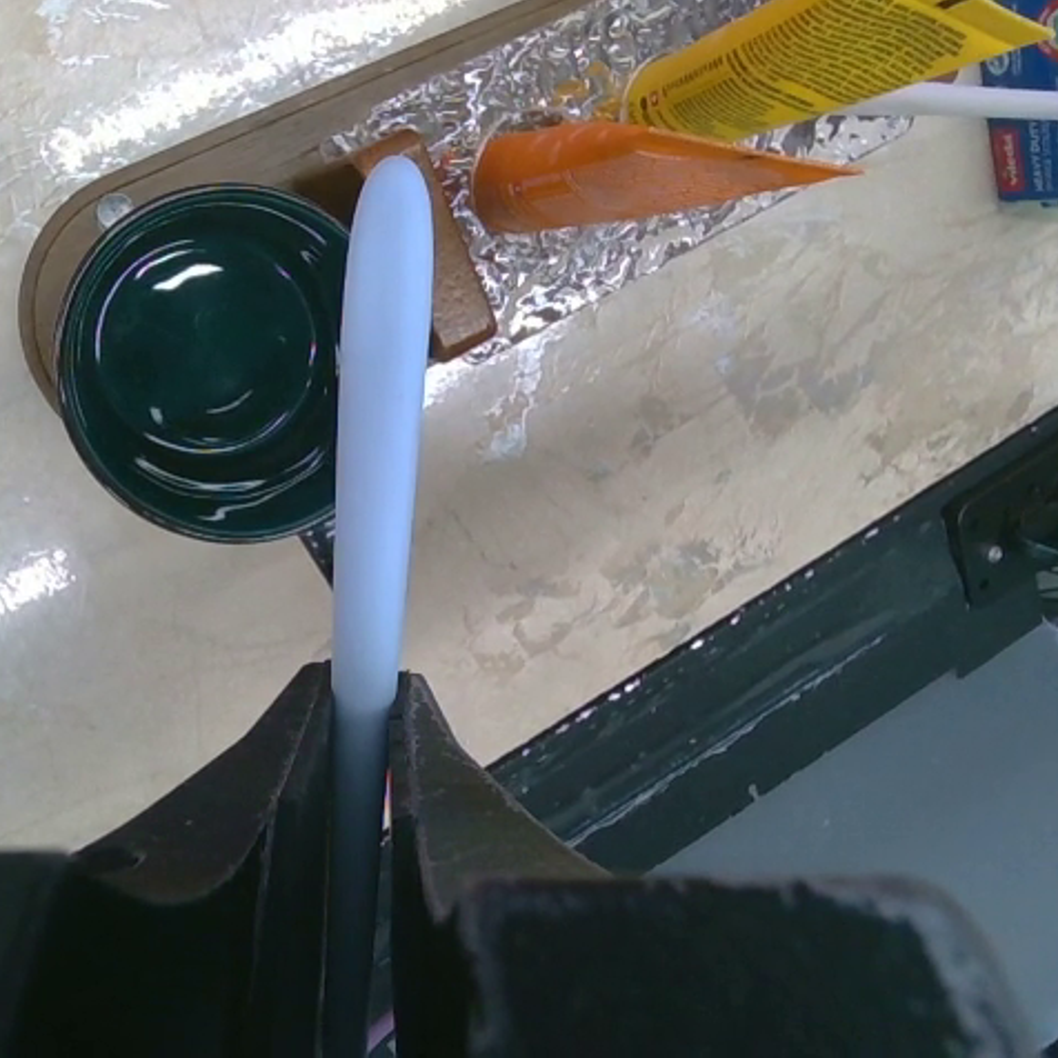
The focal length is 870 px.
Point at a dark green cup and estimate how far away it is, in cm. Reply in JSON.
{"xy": [198, 336], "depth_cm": 27.8}
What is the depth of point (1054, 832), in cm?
58.4
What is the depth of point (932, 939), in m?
0.031
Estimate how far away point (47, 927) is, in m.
0.033
